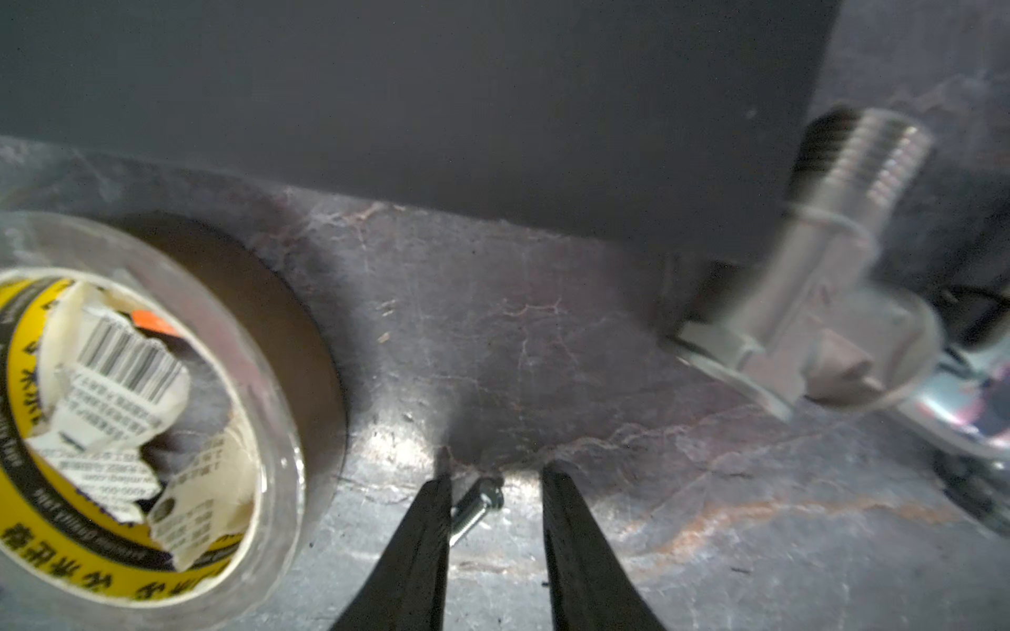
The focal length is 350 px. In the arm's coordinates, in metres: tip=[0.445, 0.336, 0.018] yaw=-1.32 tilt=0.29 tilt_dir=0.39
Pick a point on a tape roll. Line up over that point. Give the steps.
Tape roll: pixel (86, 563)
Going straight down, the gripper lands at: (500, 494)
Error right in the picture ≈ -0.109 m
Error up in the picture ≈ -0.013 m
Picture right, in the arm's axes = (cos(yaw), sin(yaw)) = (cos(-1.32), sin(-1.32)) = (0.248, -0.969)
Picture up, in the arm's axes = (-sin(yaw), cos(yaw)) = (0.969, 0.248)
Move = error right × picture right + error up × picture up = -0.109 × (0.248, -0.969) + (-0.013) × (0.969, 0.248) = (-0.040, 0.102) m
Goal = tip + move = (0.445, 0.336) + (-0.040, 0.102) = (0.405, 0.438) m
Length of the move = √((-0.040)² + 0.102²) = 0.110 m
Lined up before the move (within 0.02 m)? 0.110 ≥ 0.02, so no
